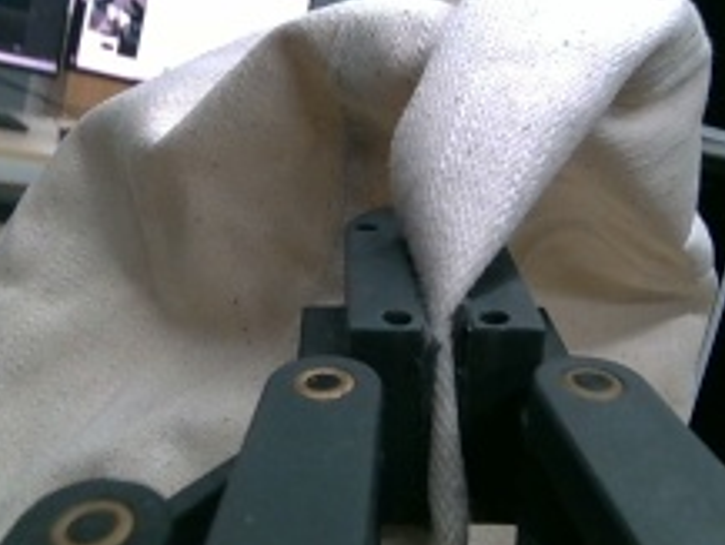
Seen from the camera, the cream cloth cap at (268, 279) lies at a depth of 0.139 meters.
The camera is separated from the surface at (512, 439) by 0.086 meters.
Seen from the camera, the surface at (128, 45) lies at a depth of 1.803 meters.
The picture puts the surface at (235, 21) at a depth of 1.946 meters.
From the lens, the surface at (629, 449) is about 0.065 meters away.
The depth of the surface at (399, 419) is 0.083 meters.
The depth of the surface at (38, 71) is 1.714 meters.
